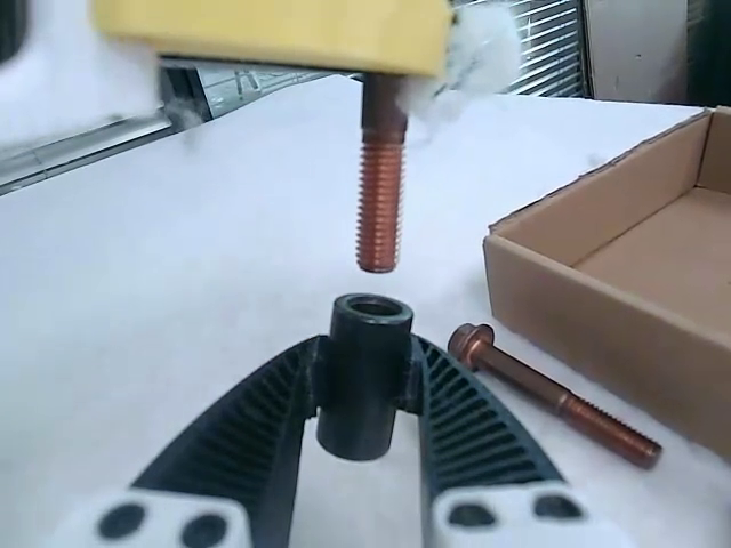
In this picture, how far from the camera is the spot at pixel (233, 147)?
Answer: 0.468 m.
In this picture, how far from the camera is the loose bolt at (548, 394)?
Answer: 0.166 m.
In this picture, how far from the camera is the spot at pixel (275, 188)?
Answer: 0.371 m.
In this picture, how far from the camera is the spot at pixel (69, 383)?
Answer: 0.222 m.
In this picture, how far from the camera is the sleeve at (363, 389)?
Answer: 0.117 m.
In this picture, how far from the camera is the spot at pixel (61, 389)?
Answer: 0.219 m.
